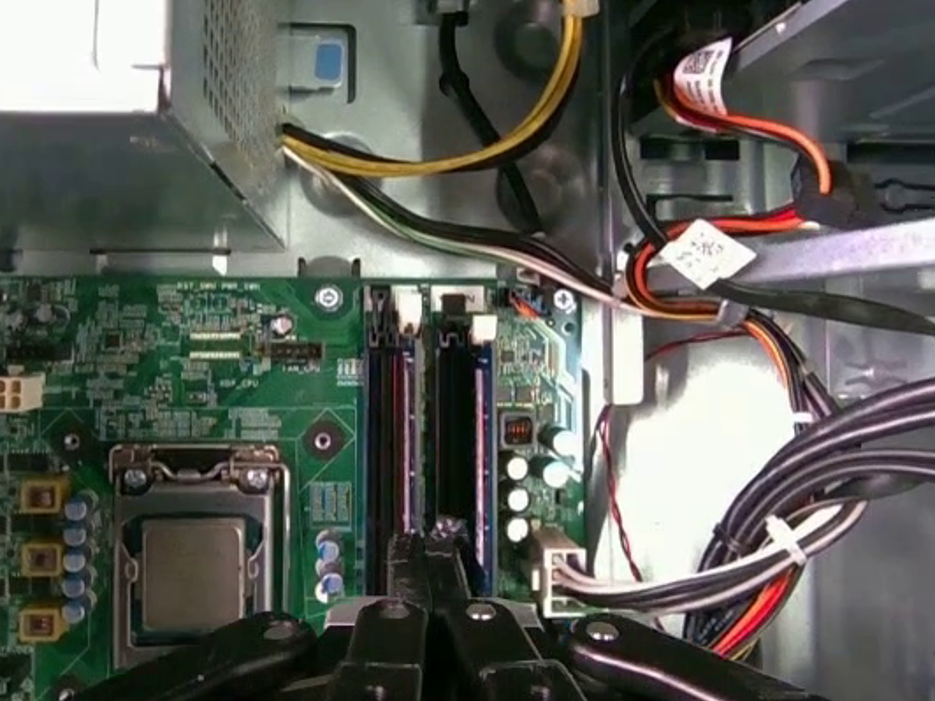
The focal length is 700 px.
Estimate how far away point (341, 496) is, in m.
0.212
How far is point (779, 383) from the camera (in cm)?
23.7
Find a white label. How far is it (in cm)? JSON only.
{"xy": [705, 255], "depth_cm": 14.6}
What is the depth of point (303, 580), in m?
0.210
